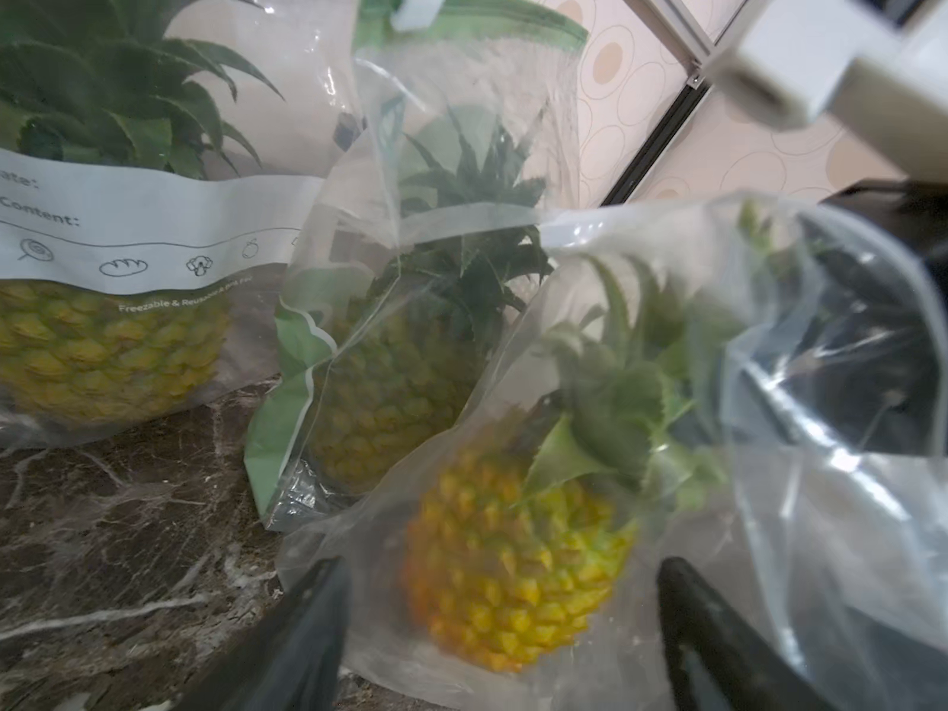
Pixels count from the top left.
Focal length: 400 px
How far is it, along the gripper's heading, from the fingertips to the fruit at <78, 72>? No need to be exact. About 9 centimeters.
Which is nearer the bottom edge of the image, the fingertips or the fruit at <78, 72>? The fingertips.
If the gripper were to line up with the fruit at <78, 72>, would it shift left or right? Left.
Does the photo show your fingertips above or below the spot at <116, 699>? Above.
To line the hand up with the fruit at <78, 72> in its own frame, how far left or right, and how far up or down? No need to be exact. Left: 13 centimeters, up: 11 centimeters.
